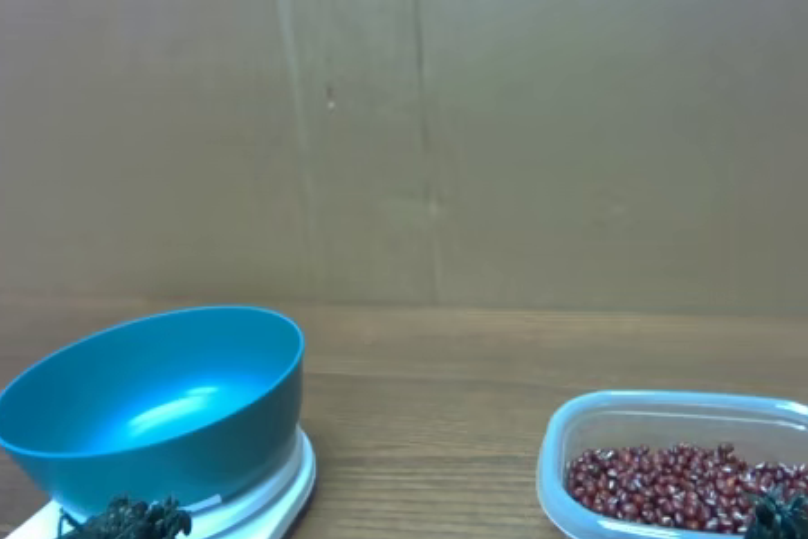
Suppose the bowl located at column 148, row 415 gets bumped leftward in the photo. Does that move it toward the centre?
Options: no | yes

no

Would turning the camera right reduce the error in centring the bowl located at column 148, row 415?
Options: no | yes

no

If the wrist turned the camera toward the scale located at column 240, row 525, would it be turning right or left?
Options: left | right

left

